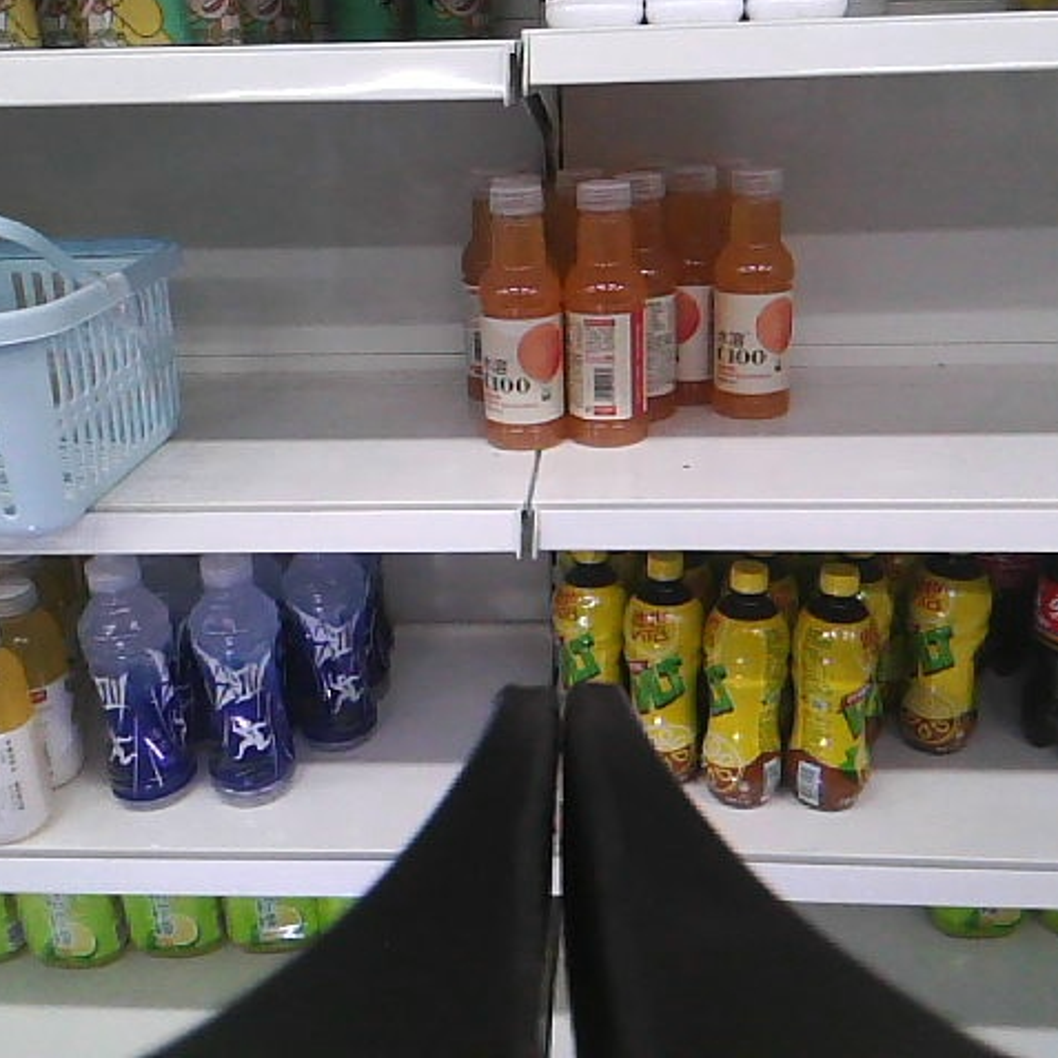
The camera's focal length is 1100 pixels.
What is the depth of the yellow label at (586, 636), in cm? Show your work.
Real size ≈ 5.7 cm
Edges: (555, 636), (622, 636)
Apparent size = 622 − 555 = 67 px
Distance from the camera = focal length × real size ÷ apparent size = 1100 × 5.7 ÷ 67 = 93.6 cm
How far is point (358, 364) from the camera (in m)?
1.07
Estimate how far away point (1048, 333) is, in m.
1.02
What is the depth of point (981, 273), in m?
1.01
